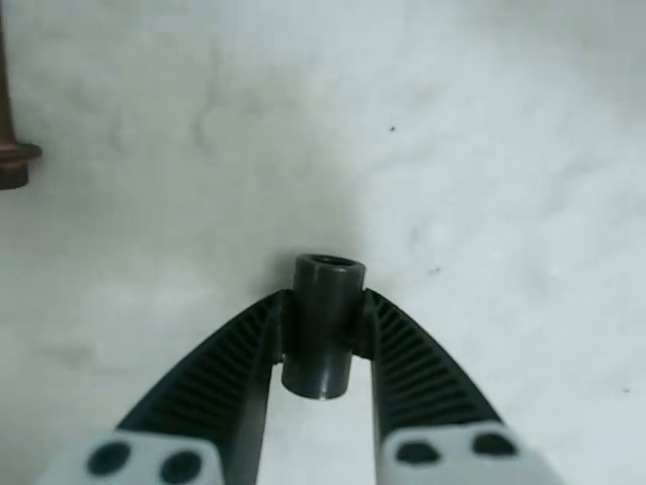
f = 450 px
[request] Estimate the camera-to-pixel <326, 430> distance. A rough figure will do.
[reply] 15cm
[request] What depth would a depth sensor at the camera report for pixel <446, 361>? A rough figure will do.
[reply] 10cm
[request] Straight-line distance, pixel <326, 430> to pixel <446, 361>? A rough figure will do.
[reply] 7cm
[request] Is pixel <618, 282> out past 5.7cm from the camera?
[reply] yes
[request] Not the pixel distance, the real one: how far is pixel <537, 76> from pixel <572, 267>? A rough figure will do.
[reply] 5cm
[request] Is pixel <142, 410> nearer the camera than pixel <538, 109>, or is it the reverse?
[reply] pixel <142, 410>
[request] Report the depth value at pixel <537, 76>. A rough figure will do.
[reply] 11cm
